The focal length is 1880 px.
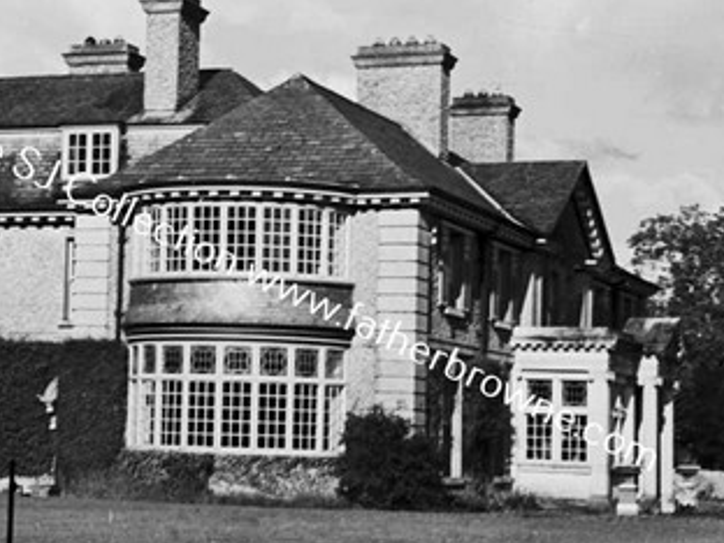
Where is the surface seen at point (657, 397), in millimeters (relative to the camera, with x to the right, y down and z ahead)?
(6464, 2769, 41766)

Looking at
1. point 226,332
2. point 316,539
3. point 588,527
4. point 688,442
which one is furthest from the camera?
point 688,442

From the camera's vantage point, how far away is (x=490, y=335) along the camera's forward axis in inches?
1489

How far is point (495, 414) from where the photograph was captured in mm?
37203

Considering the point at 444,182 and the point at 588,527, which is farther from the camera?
the point at 444,182

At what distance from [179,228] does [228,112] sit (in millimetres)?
3220

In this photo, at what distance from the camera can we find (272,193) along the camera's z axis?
32369 millimetres

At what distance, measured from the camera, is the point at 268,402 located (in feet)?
107

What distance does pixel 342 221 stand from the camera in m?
33.4

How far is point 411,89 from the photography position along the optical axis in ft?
130

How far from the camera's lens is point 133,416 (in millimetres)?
33472

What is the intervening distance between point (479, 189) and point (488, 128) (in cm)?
503

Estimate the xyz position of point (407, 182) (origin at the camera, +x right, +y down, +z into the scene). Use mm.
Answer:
(783, -1553, 32782)

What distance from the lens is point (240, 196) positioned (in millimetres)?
32268

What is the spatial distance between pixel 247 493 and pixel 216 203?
5.01 metres

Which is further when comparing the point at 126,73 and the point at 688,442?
the point at 688,442

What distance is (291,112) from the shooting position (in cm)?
3441

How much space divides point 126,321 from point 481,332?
7.65 metres

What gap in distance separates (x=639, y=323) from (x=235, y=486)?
40.9 ft

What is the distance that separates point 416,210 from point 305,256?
83.2 inches

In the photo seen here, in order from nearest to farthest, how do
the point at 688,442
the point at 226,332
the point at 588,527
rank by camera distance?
the point at 588,527 → the point at 226,332 → the point at 688,442

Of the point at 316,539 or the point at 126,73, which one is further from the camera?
the point at 126,73

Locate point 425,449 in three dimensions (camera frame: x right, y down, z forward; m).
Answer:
(1.08, 3.01, 32.05)
